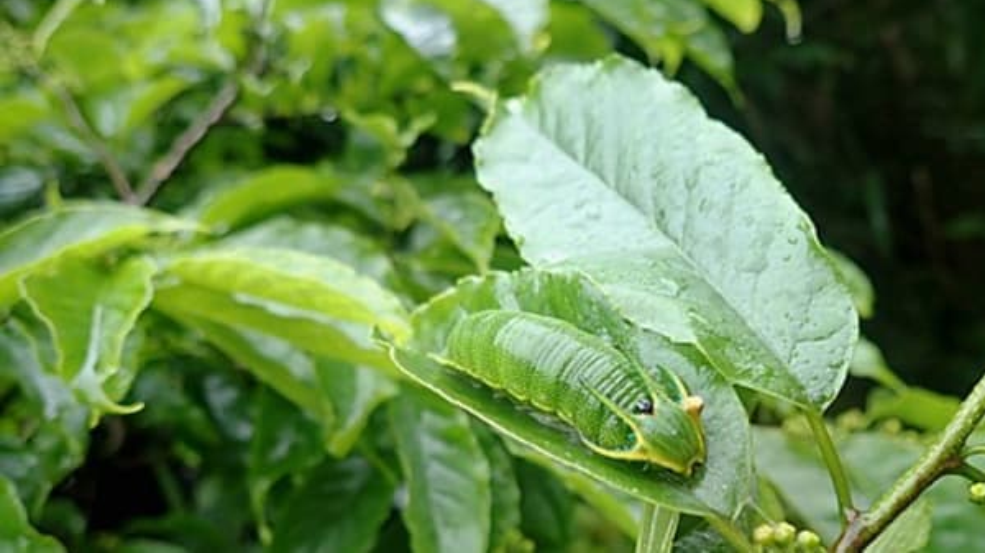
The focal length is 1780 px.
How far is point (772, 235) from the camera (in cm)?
27.4
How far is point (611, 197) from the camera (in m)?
0.295
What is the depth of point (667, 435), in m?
0.242
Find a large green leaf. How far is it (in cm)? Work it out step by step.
Location: (672, 225)
Edge pixels: (511, 100), (846, 366)
Apparent size = sqrt((846 - 511)**2 + (366 - 100)**2) = 428 px
Physical size ~ 6.8 cm
Distance from the camera = focal length * physical size / apparent size = 1780 * 6.8 / 428 = 28.3 cm
